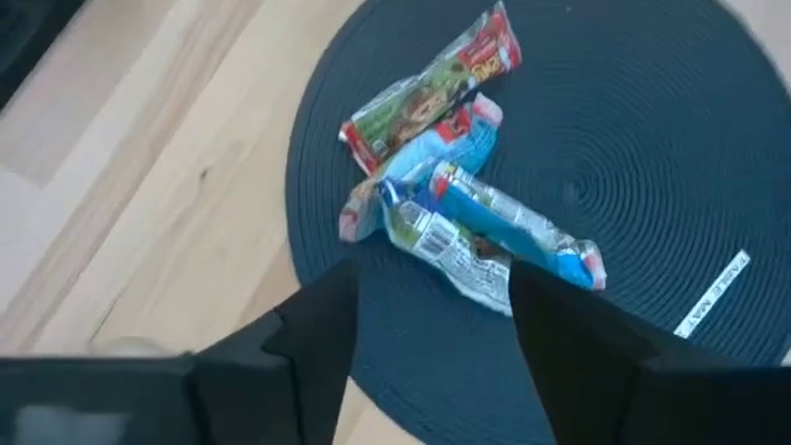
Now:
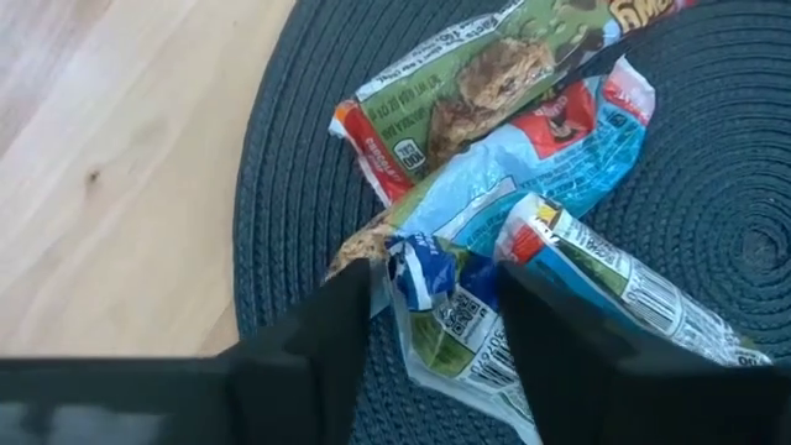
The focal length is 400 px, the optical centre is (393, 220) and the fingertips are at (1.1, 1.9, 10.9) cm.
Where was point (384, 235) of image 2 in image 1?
[372, 183]
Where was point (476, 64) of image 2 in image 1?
[409, 100]
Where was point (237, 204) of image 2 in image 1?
[287, 185]
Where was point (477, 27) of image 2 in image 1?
[409, 82]
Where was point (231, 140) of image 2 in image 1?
[281, 150]
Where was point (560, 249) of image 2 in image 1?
[458, 184]
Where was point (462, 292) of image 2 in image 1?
[413, 204]
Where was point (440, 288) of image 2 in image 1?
[403, 201]
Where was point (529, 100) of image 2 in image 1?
[439, 116]
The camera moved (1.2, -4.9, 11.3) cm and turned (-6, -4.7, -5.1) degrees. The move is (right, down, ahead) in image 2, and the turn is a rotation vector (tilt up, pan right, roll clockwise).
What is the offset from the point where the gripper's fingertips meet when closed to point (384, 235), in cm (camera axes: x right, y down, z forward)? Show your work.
In image 1: (372, 183)
Lens distortion: small
Without the rotation = (372, 183) rotated by (6, 4.7, 5.1) degrees = (410, 140)
Disparity in y = 140 - 235 = -95 px
Pixels from centre = 140 - 220 = -80 px
Depth = (focal length * move down - pixels from centre * move ahead) / disparity = (400 * (-4.9) - (-80) * 11.3) / (-95) = (-1960 - (-904)) / (-95) = -1056 / (-95) = 11.1 cm
Right of the camera = (x - centre x) * depth / focal length = (384 - 393) * 11.1 / 400 = -0.2 cm
Down from the camera = (y - centre y) * depth / focal length = (235 - 220) * 11.1 / 400 = 0.4 cm
Offset = (right, down, depth) - fingertips = (-0.2, 0.4, 11.1) - (1.1, 1.9, 10.9) = (-1.3, -1.5, 0.2) cm
If I closed now, would that point be between the fingertips? maybe
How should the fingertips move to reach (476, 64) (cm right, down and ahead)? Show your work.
In image 1: (409, 100)
Lens distortion: small
Without the rotation = (409, 100) rotated by (6, 4.7, 5.1) degrees = (456, 55)
Disparity in x = 456 - 476 = -20 px
Pixels from centre = 456 - 393 = 63 px
Depth = (focal length * move right - pixels from centre * move ahead) / disparity = (400 * 1.2 - 63 * 11.3) / (-20) = (480 - 711.9) / (-20) = -231.9 / (-20) = 11.6 cm
Right of the camera = (x - centre x) * depth / focal length = (476 - 393) * 11.6 / 400 = 2.4 cm
Down from the camera = (y - centre y) * depth / focal length = (64 - 220) * 11.6 / 400 = -4.5 cm
Offset = (right, down, depth) - fingertips = (2.4, -4.5, 11.6) - (1.1, 1.9, 10.9) = (1.3, -6.4, 0.7) cm
If I closed now, would that point be between the fingertips? no
